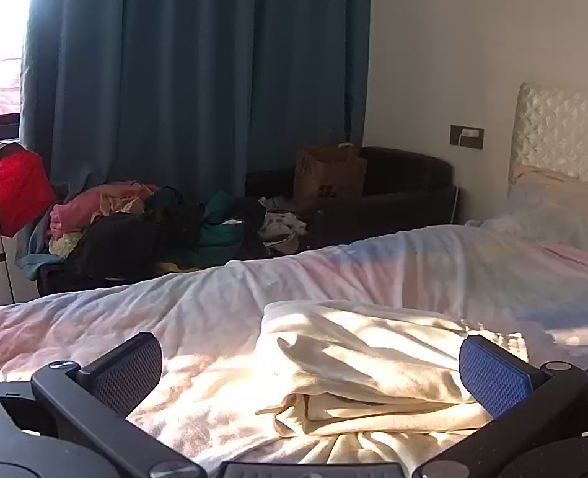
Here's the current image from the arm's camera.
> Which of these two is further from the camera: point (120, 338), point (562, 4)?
Point (562, 4).
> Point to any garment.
(370, 375)
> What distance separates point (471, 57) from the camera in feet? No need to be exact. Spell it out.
Five feet.
